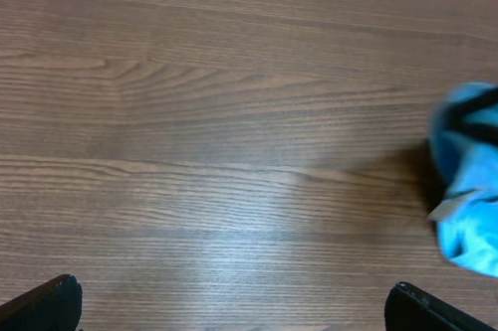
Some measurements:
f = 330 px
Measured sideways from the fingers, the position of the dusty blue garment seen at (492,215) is 27.2 cm right.
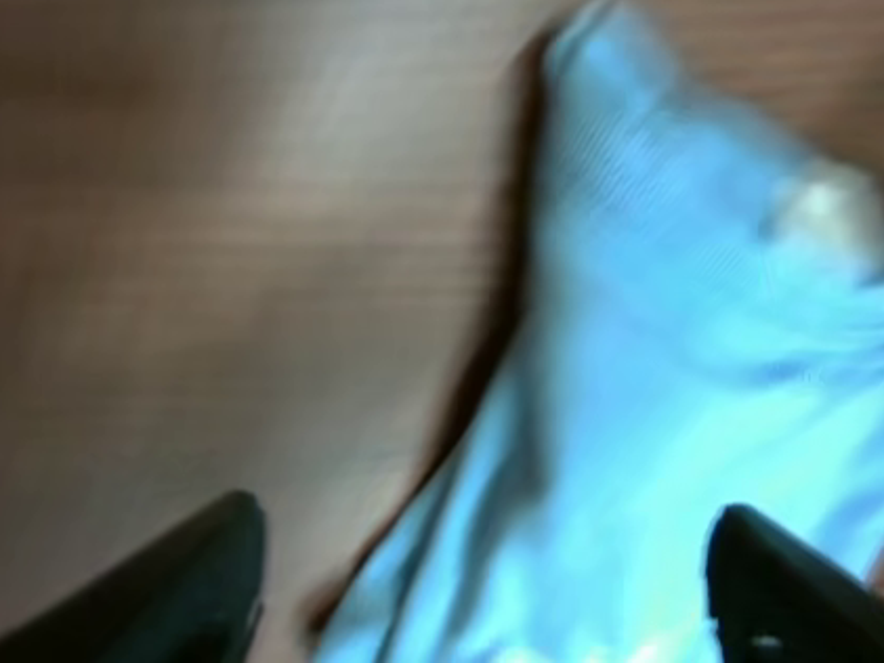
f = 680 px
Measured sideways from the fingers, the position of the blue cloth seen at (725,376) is 6.7 cm right.
